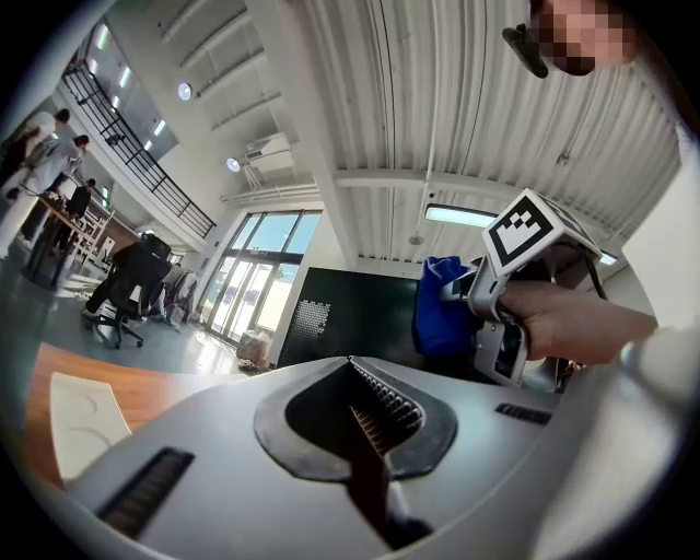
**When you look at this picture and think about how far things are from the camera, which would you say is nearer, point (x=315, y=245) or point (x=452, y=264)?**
point (x=452, y=264)

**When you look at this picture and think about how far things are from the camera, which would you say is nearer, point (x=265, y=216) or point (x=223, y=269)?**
point (x=223, y=269)

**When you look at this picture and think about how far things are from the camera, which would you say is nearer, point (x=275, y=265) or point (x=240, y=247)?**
point (x=275, y=265)

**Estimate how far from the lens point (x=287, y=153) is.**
~399 centimetres

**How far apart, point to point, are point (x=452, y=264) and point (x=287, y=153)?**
~554 centimetres

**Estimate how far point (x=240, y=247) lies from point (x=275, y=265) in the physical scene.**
~203 centimetres

